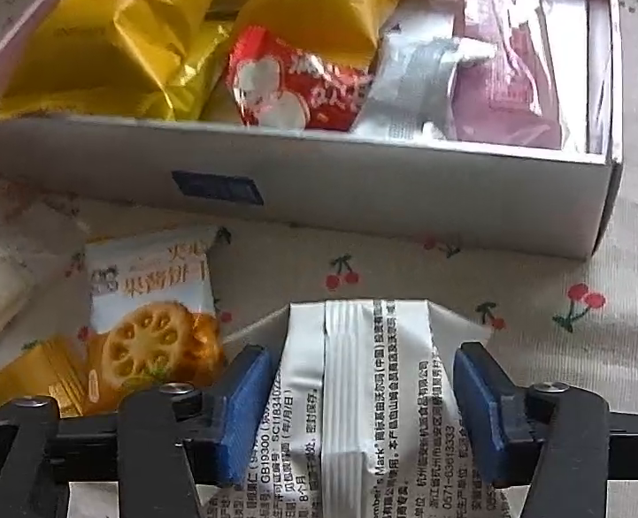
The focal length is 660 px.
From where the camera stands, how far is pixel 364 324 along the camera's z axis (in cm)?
12.9

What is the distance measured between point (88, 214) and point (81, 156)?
3.1 cm

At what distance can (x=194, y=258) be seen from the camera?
0.21 m

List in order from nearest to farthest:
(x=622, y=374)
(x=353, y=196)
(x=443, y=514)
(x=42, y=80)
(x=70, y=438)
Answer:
1. (x=70, y=438)
2. (x=443, y=514)
3. (x=622, y=374)
4. (x=353, y=196)
5. (x=42, y=80)

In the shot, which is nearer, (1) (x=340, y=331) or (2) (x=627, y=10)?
(1) (x=340, y=331)

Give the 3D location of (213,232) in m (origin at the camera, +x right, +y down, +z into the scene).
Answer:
(-0.036, -0.009, 0.226)

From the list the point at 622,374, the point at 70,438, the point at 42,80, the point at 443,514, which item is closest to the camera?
the point at 70,438

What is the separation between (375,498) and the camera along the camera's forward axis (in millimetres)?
113

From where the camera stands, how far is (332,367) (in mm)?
124

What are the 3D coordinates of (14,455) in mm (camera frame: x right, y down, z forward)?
(-39, 26, 76)

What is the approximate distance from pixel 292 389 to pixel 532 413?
0.05 meters

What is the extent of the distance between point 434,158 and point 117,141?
0.358 ft

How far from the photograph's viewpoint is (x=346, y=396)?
0.12m

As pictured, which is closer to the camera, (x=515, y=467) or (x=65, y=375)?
(x=515, y=467)

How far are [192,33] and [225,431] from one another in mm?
194

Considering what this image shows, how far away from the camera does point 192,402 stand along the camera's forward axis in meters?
0.10

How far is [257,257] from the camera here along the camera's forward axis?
22.4 cm

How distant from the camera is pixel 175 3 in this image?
0.773 ft

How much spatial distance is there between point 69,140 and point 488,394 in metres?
0.18

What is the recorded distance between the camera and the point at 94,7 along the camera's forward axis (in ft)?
0.71

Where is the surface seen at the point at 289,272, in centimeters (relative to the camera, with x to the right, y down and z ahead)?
(-1.0, 0.5, 21.8)

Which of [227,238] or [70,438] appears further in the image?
[227,238]

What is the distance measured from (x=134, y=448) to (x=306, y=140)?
125mm
